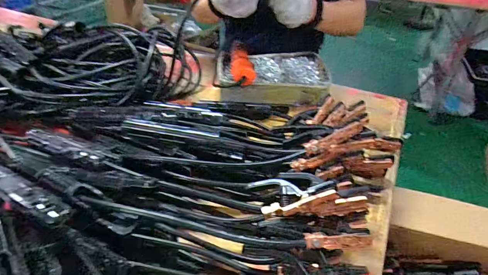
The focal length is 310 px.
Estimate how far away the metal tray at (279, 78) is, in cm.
74.1
